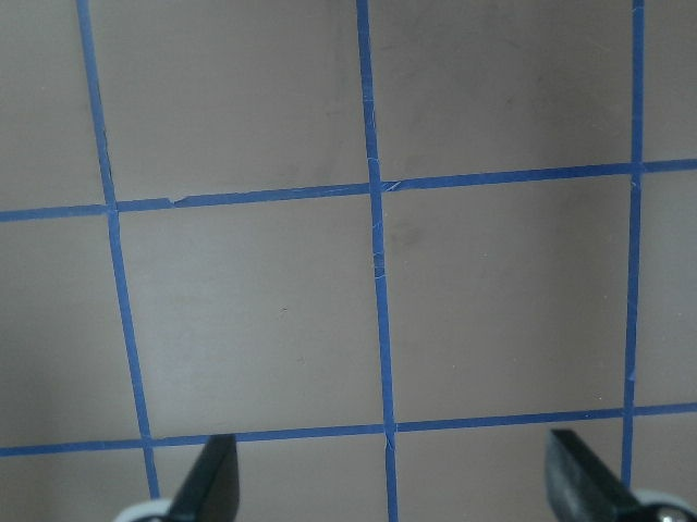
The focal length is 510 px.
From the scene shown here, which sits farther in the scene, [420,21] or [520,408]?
[520,408]

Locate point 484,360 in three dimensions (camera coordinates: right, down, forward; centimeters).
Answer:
(12.9, 9.7, 49.1)

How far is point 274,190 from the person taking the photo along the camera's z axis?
0.46 metres

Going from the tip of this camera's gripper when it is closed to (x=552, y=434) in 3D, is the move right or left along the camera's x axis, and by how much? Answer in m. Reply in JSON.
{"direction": "right", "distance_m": 0.044}

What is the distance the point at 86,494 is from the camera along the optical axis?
522 millimetres

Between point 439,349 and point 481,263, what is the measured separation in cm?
9.2

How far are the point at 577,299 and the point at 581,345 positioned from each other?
46 mm

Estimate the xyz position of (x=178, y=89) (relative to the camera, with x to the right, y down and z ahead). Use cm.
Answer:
(-15.3, -15.2, 44.9)

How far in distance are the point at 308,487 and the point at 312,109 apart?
37.4 centimetres

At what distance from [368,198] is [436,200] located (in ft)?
0.20

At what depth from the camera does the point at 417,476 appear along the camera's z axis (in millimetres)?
515

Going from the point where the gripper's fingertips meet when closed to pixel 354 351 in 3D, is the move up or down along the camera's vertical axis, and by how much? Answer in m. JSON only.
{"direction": "down", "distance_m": 0.031}

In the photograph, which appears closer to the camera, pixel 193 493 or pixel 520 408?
pixel 193 493

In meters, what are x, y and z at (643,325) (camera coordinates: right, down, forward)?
(0.279, 0.062, 0.483)

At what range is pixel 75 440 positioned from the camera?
51.1 cm

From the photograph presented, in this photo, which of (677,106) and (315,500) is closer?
(677,106)

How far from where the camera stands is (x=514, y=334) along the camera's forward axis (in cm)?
48.6

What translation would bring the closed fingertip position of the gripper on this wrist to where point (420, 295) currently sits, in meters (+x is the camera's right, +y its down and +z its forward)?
(0.055, -0.025, 0.320)

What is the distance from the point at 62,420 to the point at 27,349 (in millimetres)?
79

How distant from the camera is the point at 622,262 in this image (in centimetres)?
47.3

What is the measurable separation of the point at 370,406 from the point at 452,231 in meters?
0.19

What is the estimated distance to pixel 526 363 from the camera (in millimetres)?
491

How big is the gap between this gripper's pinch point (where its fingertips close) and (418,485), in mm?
400

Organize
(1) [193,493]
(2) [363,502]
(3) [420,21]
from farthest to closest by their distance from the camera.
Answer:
1. (2) [363,502]
2. (3) [420,21]
3. (1) [193,493]

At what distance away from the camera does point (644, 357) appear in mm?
489

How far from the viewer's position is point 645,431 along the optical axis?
503 millimetres

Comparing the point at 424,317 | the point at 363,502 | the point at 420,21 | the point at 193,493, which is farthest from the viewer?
the point at 363,502
